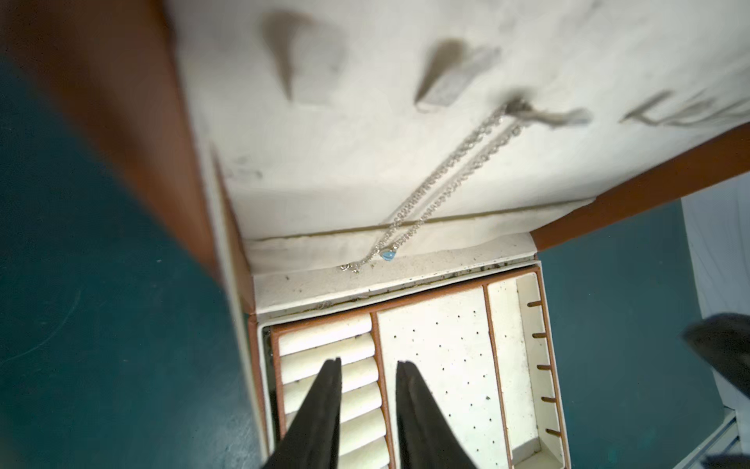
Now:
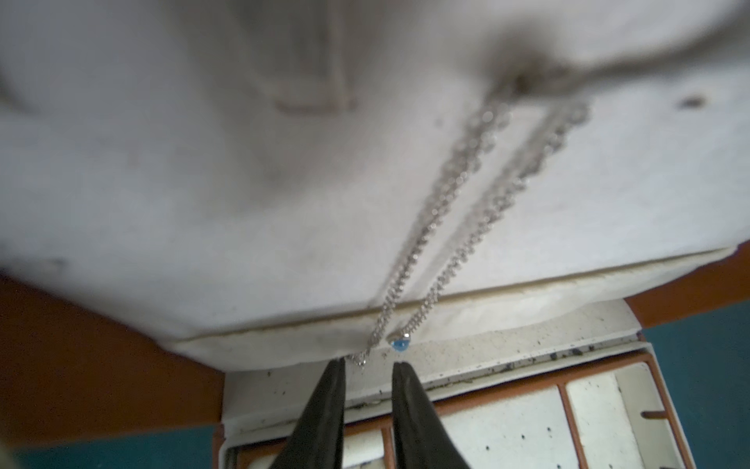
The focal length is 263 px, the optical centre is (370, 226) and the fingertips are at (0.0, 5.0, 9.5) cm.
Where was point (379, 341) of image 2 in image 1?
[375, 252]
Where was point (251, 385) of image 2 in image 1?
[275, 285]
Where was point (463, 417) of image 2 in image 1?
[423, 305]
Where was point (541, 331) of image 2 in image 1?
[477, 251]
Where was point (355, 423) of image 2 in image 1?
[352, 310]
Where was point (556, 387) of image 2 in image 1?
[481, 286]
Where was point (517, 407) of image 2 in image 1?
[457, 299]
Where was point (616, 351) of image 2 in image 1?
[520, 265]
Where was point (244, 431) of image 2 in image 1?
[272, 317]
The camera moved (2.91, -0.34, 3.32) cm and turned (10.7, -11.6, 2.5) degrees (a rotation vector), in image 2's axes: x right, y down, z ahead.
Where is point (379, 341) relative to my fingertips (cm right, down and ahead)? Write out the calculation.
In image 1: (375, 252)
Lens distortion: small
Without the rotation = (375, 252) rotated by (-10.7, 11.6, -2.5) degrees = (433, 303)
Parallax in x = 433 − 379 = 54 px
Pixels from centre = 433 − 370 = 63 px
Depth = (focal length × move right − pixels from centre × move ahead) / parallax = (263 × 2.91 − 63 × 3.32) / 54 = (765.33 − 209.16) / 54 = 556.17 / 54 = 10.3 cm
Right of the camera ≈ 0.4 cm
Down from the camera ≈ 4.2 cm
From the fingertips = (right, down, depth) − fingertips = (0.4, 4.2, 10.3) − (0.0, 5.0, 9.5) = (0.4, -0.8, 0.8) cm
Between the fingers? maybe
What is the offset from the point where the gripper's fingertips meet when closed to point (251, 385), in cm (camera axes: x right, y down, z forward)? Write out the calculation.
In image 1: (275, 285)
Lens distortion: small
Without the rotation = (275, 285) rotated by (-10.7, 11.6, -2.5) degrees = (332, 338)
Parallax in x = 332 − 251 = 81 px
Pixels from centre = 332 − 370 = -38 px
Depth = (focal length × move right − pixels from centre × move ahead) / parallax = (263 × 2.91 − (-38) × 3.32) / 81 = (765.33 − (-126.16)) / 81 = 891.49 / 81 = 11.0 cm
Right of the camera ≈ -5.0 cm
Down from the camera ≈ 6.2 cm
From the fingertips = (right, down, depth) − fingertips = (-5.0, 6.2, 11.0) − (0.0, 5.0, 9.5) = (-5.0, 1.2, 1.5) cm
Between the fingers? maybe
